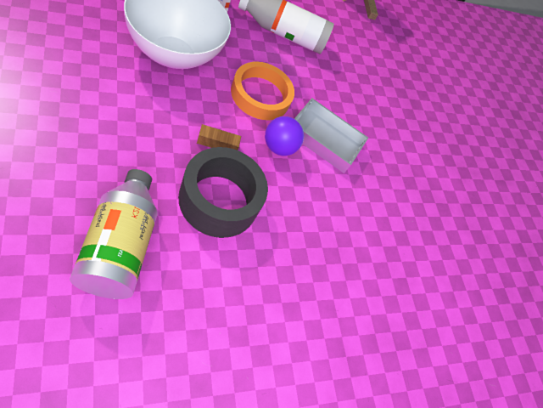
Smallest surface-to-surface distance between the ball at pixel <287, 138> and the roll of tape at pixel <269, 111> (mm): 23 mm
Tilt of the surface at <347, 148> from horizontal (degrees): 0 degrees
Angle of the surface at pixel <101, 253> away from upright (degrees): 76 degrees
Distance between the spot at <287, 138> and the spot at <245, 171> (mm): 83 mm
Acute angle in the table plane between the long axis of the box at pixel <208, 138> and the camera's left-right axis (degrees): 7 degrees
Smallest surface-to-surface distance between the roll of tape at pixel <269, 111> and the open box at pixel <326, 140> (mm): 20 mm
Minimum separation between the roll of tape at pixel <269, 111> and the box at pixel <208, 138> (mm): 61 mm
